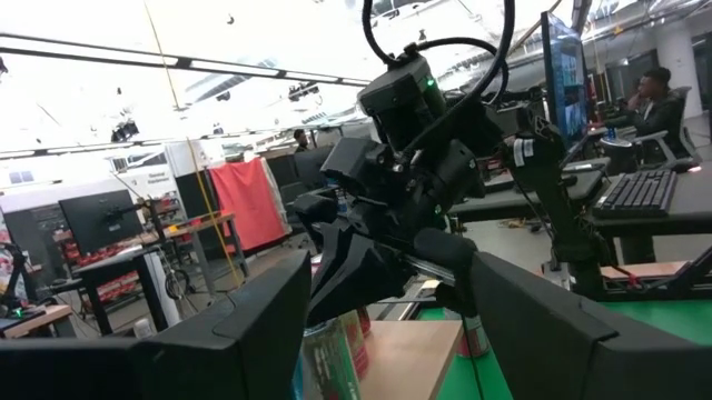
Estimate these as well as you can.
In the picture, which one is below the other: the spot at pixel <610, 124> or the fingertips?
The fingertips.
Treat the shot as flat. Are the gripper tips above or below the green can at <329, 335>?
Above.
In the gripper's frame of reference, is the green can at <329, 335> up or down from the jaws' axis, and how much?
5.5 inches down.
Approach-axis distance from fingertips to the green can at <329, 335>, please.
Approx. 5.3 inches.
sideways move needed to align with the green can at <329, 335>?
1.3 inches to the left.
